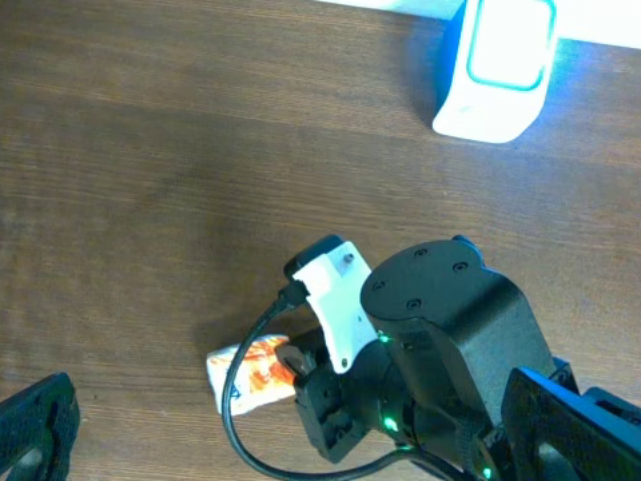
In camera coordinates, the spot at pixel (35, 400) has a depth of 7.9 cm.
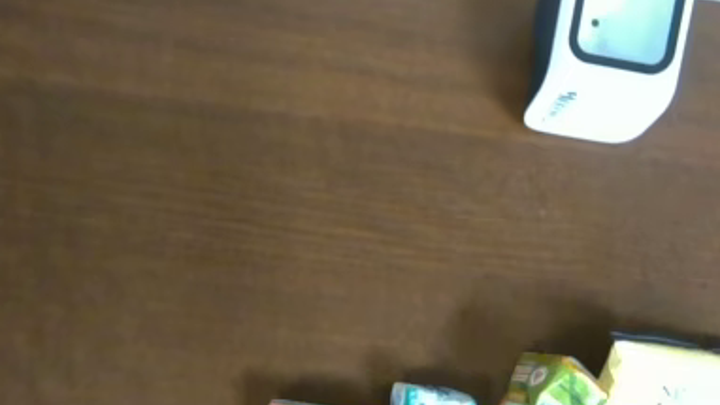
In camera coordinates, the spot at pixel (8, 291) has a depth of 38.6 cm.
